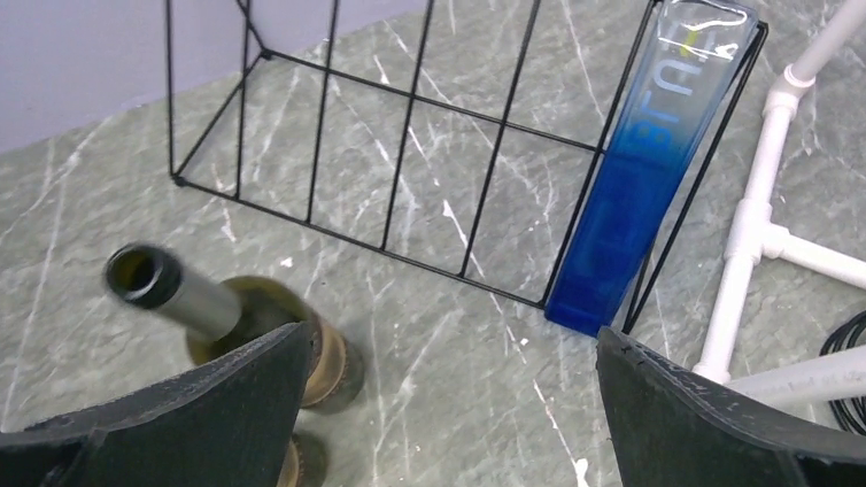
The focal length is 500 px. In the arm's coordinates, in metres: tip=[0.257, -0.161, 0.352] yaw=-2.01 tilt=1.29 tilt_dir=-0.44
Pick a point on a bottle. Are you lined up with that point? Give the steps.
Bottle: pixel (229, 310)
Where the gripper would land if it went straight down: (460, 441)
Error right in the picture ~ -0.121 m
Error up in the picture ~ 0.043 m
Picture right, in the arm's axes = (cos(yaw), sin(yaw)) = (cos(-2.01), sin(-2.01)) = (-0.425, -0.905)
Picture up, in the arm's axes = (-sin(yaw), cos(yaw)) = (0.905, -0.425)
Move = error right * picture right + error up * picture up = -0.121 * (-0.425, -0.905) + 0.043 * (0.905, -0.425) = (0.090, 0.091) m
Target = tip + move = (0.257, -0.161) + (0.090, 0.091) = (0.347, -0.070) m
Length of the move = sqrt(0.090**2 + 0.091**2) = 0.128 m
Lined up (within 0.02 m)? 0.128 >= 0.02, so no
